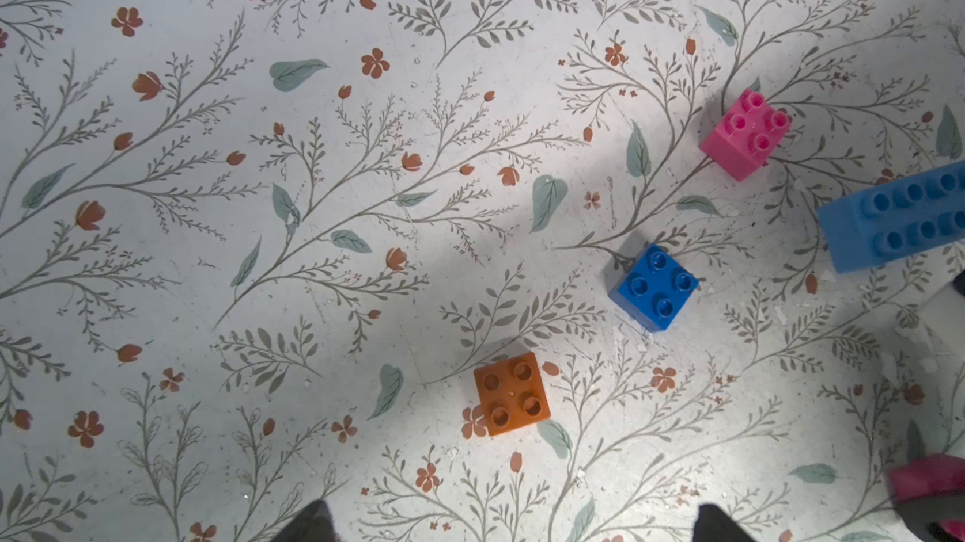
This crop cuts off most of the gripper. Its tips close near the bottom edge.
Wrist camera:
If the end effector should aim straight at the light-blue bar, what in-plane move is needed? Answer in a sentence.
To point right at the light-blue bar, I need to shift 168 mm to the right and 44 mm up.

If the end effector should aim straight at the loose pink brick near x=746, y=132, what in-plane move is needed? Answer in a sentence.
To point right at the loose pink brick near x=746, y=132, I need to shift 121 mm to the right and 71 mm up.

If the end effector should aim straight at the blue brick near x=654, y=286, what in-plane move is needed? Answer in a sentence.
To point right at the blue brick near x=654, y=286, I need to shift 66 mm to the right and 6 mm up.

How far am I from the orange brick near x=512, y=393, measured at the fingertips? Answer in a sentence.
The gap from the gripper tips to the orange brick near x=512, y=393 is around 95 mm.

From the fingertips, how far forward (along the gripper axis) is the loose pink brick near x=746, y=132? Answer in a sentence.
The along-axis distance from the fingertips to the loose pink brick near x=746, y=132 works out to 166 mm.

What's the remaining forward stroke to the blue brick near x=654, y=286? Answer in a sentence.
In the pointing direction, the distance still to close between the jaws and the blue brick near x=654, y=286 is 119 mm.

I'd like the distance from the camera to the light-blue bar. Answer in a sentence.
Looking through the camera, the light-blue bar is about 168 mm away.

